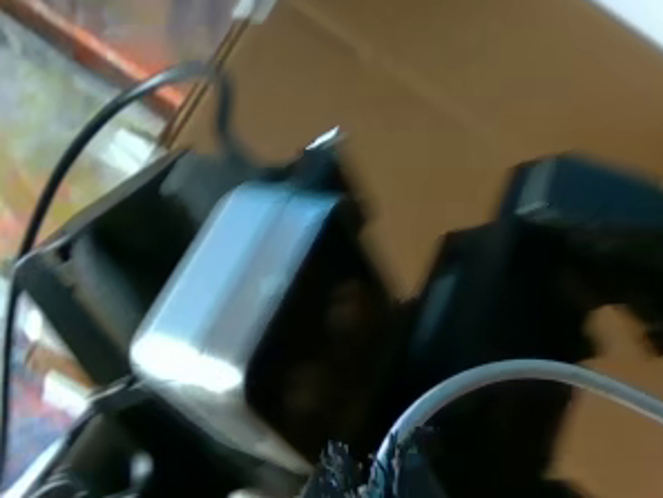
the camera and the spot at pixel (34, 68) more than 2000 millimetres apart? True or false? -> False
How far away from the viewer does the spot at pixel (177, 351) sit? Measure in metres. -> 0.125 metres
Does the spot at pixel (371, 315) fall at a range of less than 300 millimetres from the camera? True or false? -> True
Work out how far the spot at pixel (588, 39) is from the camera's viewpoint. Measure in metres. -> 0.944 metres
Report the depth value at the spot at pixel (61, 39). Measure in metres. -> 0.940 metres
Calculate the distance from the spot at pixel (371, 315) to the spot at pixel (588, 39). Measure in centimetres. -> 90.4 centimetres
